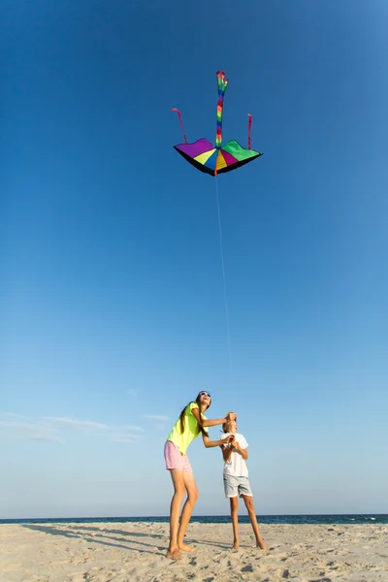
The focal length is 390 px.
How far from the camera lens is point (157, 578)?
2.93m

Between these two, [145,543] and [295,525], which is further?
[295,525]

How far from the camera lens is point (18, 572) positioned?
3344 millimetres

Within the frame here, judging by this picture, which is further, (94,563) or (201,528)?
(201,528)

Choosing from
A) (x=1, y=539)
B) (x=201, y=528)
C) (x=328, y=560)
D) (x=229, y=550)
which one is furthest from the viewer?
(x=201, y=528)

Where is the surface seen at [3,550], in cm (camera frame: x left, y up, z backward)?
(207, -281, -423)

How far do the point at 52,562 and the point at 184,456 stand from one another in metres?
1.55

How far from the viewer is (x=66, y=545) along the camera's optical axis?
4.62m

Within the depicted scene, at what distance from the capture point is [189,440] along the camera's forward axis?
4.05 meters

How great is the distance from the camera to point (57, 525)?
7551 millimetres

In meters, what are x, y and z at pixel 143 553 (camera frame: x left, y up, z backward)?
(0.52, -2.68, -4.00)

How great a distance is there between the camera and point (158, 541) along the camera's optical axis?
15.7 feet

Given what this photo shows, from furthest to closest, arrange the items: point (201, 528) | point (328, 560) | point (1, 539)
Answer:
point (201, 528)
point (1, 539)
point (328, 560)

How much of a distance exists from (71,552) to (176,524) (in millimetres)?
1361

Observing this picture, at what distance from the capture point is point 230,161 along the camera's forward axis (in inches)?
256

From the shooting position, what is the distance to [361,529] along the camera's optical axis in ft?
18.6

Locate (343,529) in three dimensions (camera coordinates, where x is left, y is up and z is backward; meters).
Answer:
(-2.20, -3.49, -5.73)

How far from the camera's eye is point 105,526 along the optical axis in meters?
7.01

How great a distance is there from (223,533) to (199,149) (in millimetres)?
6030

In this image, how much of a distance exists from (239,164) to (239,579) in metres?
5.59

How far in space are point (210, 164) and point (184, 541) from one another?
17.8 ft

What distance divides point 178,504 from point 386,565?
1.79 metres
